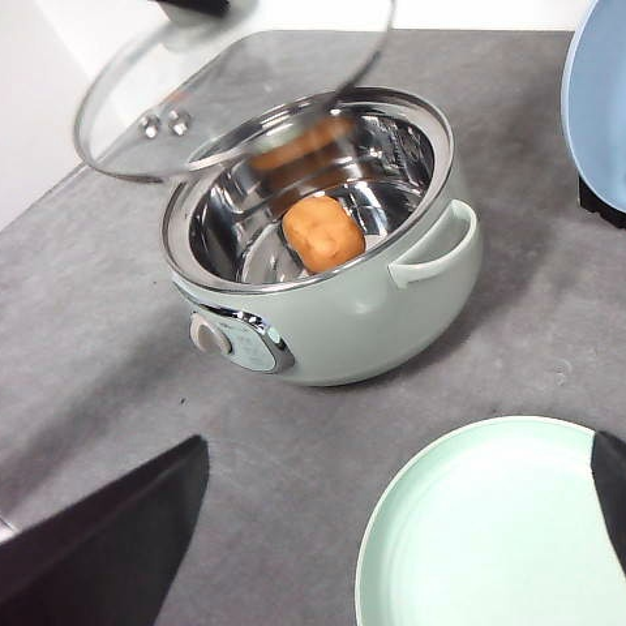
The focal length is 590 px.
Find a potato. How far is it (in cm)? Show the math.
Pixel: (322, 232)
Edge pixels: (296, 251), (347, 214)
Apparent span = sqrt((347 - 296)**2 + (251 - 214)**2) = 63 px
Actual span ~ 5.3 cm
Distance from the camera = focal length * actual span / apparent span = 590 * 5.3 / 63 = 49.6 cm
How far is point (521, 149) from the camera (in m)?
0.627
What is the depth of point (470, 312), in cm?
50.5
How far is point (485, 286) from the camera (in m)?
0.518
